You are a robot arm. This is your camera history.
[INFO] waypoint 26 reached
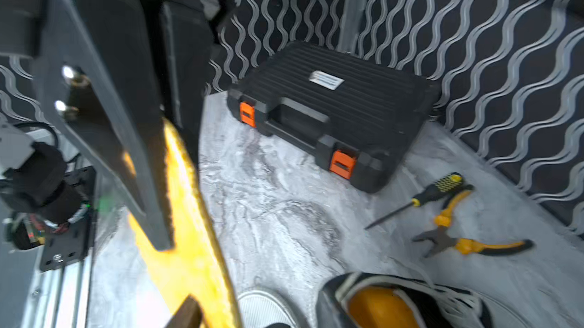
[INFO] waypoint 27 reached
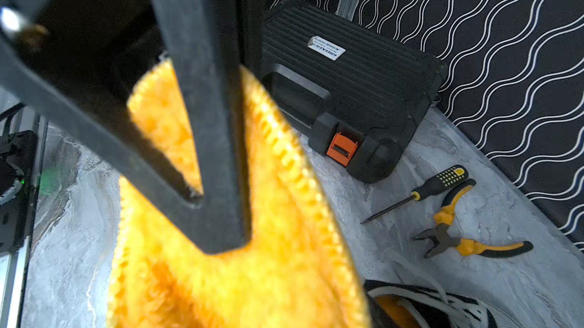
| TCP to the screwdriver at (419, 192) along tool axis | 25 centimeters. |
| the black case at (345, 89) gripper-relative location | 14 centimeters right, 3 centimeters up, 34 centimeters forward. |
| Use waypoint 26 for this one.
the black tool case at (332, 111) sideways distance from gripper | 13 centimeters right. |
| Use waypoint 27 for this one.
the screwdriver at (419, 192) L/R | Right. |
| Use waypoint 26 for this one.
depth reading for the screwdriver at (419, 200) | 40 centimeters. |
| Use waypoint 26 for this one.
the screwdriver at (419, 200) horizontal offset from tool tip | 26 centimeters right. |
